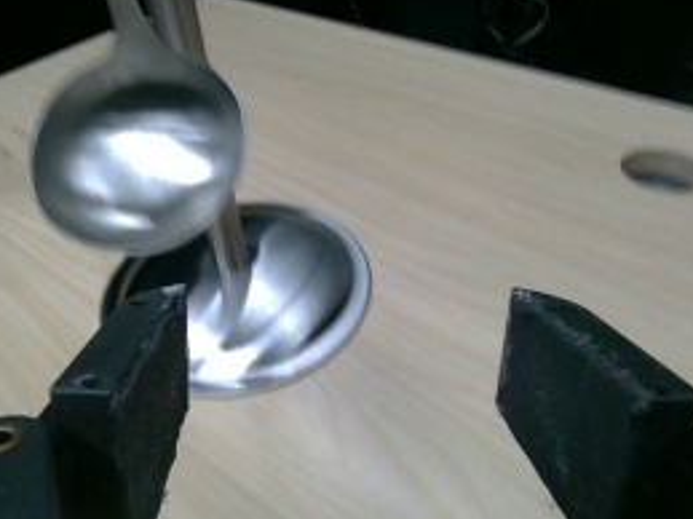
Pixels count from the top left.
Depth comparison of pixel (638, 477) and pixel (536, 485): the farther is pixel (536, 485).
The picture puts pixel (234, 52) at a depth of 55.8 cm.
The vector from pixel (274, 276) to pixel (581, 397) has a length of 24.8 cm.
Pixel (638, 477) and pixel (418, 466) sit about 17.8 cm from each other.
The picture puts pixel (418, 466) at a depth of 23.9 cm.
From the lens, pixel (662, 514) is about 7.3 cm away.
